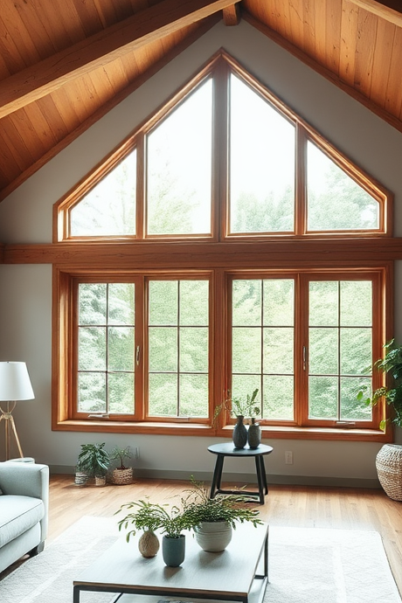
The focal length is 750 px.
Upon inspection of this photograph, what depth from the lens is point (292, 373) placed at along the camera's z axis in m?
7.55

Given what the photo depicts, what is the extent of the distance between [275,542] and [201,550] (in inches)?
61.5

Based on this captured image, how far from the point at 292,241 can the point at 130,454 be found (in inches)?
106

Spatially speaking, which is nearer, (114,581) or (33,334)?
(114,581)

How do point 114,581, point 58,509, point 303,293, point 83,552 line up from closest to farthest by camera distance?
point 114,581
point 83,552
point 58,509
point 303,293

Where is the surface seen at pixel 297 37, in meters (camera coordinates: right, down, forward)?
(0.93, -2.55, 7.36)

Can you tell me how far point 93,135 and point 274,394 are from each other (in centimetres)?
325

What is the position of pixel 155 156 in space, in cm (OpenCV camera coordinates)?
(-48, -149, 779)

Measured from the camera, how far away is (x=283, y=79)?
24.7 feet

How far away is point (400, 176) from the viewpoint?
288 inches

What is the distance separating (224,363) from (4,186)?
297 centimetres

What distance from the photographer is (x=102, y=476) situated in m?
7.35

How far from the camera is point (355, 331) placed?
7.48 metres

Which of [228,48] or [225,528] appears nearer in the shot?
[225,528]

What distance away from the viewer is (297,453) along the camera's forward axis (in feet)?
24.1

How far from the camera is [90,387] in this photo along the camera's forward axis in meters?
7.91

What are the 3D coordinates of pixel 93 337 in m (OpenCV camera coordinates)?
(-1.14, 0.39, 7.95)

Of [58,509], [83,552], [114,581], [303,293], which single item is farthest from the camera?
[303,293]

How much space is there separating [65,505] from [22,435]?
5.24 feet

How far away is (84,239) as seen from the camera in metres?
7.84

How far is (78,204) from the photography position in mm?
7907

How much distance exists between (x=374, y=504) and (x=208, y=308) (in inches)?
98.6
